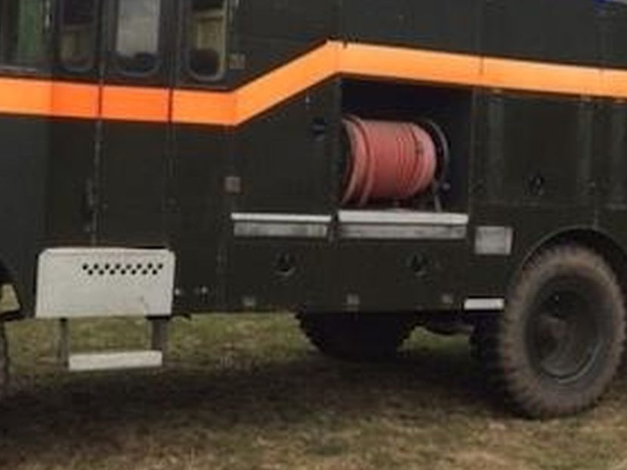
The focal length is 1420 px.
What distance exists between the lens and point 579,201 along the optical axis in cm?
893

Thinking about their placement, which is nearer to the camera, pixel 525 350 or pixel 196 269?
pixel 196 269

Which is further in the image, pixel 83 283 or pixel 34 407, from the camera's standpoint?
pixel 34 407

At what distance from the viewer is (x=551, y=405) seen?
29.1 feet

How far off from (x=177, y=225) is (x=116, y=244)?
0.36m

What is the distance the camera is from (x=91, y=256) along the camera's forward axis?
6.84 m

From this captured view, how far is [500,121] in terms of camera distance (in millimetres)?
8468

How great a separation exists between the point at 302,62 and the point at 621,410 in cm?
333

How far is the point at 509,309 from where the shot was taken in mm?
8632

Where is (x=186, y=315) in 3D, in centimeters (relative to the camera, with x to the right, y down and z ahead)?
(-66, 42, 736)

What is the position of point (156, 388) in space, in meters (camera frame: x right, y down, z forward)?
(-0.99, 0.97, 9.02)

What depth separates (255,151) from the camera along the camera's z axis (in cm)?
740

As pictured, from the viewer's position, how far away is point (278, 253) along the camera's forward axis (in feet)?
24.8

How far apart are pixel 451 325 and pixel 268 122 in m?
2.08

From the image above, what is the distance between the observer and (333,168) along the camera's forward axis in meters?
7.72

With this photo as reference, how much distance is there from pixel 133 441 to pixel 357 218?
5.64ft

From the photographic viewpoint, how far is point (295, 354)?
420 inches

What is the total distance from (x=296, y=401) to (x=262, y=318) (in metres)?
3.32

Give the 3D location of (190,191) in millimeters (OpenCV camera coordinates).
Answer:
(-626, -221, 7168)

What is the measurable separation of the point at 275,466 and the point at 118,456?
0.80 meters
